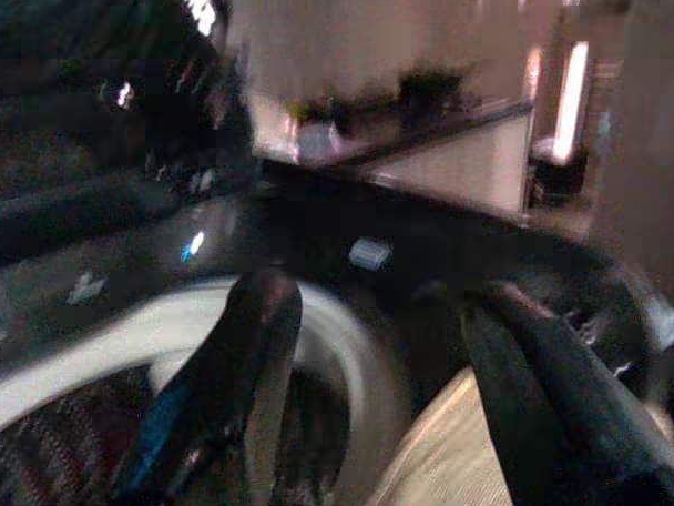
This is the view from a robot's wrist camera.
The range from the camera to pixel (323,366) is 0.43 m.
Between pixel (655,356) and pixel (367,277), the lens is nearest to pixel (655,356).
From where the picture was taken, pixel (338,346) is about 0.42 m away.
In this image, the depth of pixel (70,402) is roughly 0.47 m.
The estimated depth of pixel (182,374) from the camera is 0.07 m.
